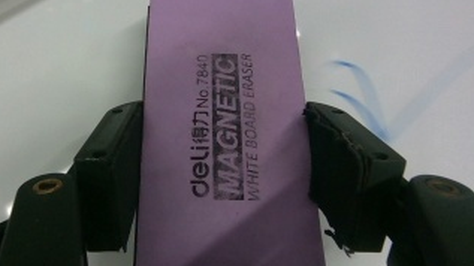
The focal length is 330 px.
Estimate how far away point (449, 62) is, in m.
0.13
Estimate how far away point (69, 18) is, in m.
0.15
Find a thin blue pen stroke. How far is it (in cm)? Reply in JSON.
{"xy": [388, 130], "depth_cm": 12.5}
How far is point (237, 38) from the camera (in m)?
0.10
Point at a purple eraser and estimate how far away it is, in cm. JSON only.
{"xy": [229, 241], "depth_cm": 7.8}
